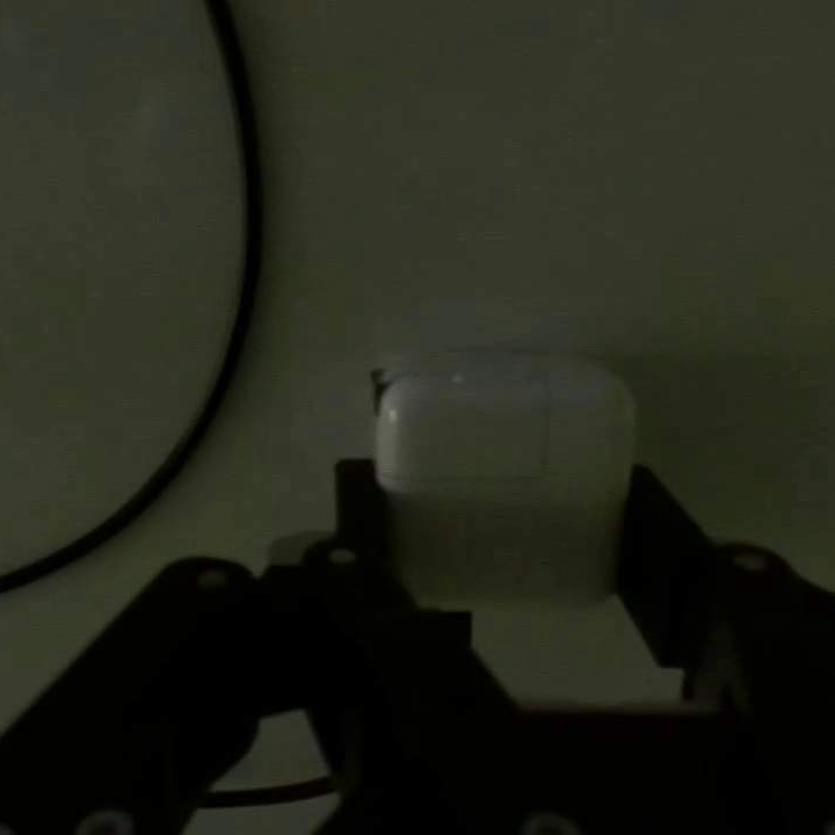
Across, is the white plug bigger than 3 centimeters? Yes
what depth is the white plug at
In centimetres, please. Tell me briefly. 14.9 centimeters.
